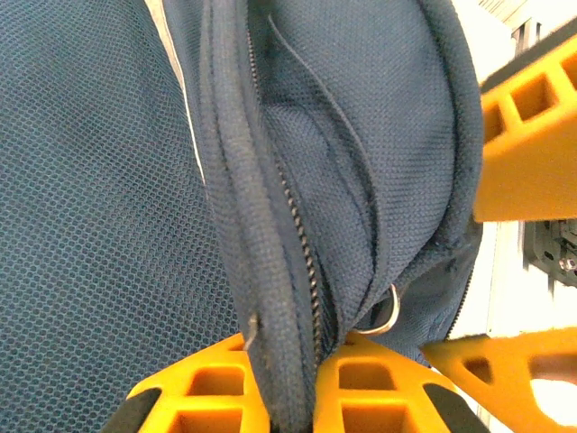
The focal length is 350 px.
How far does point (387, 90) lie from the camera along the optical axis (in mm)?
72

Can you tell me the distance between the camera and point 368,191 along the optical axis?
0.069 m

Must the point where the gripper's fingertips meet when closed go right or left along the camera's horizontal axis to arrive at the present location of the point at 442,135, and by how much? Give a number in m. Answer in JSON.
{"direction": "right", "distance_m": 0.031}

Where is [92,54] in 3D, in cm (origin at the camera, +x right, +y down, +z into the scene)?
(-9.5, -8.0, 17.3)

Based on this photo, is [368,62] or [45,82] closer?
[368,62]

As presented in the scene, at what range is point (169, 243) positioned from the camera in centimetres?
15.3

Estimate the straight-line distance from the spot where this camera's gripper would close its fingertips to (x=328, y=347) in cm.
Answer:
2.5

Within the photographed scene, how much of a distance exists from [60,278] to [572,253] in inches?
15.68

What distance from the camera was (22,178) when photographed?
0.146 m

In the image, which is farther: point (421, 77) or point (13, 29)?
point (13, 29)

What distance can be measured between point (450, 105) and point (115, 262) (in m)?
0.132

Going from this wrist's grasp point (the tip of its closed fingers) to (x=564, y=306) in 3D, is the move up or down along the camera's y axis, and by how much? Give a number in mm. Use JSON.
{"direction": "down", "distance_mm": 45}

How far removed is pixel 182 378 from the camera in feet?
0.224

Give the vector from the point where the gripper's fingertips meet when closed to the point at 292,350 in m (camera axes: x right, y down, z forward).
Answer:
(-0.001, -0.013, -0.037)

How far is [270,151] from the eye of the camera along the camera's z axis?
6.1cm

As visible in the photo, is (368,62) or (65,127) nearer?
(368,62)

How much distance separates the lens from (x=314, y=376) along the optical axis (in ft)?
0.189

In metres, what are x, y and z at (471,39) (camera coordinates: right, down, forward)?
(0.226, -0.215, 0.425)

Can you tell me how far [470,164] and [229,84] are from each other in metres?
0.051

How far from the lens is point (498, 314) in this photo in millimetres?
280

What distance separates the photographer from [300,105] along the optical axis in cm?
7.2

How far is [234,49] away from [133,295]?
4.38 inches

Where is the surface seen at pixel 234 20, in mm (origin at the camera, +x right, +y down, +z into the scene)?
(-9, -35, 63)

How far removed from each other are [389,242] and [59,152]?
0.491 feet
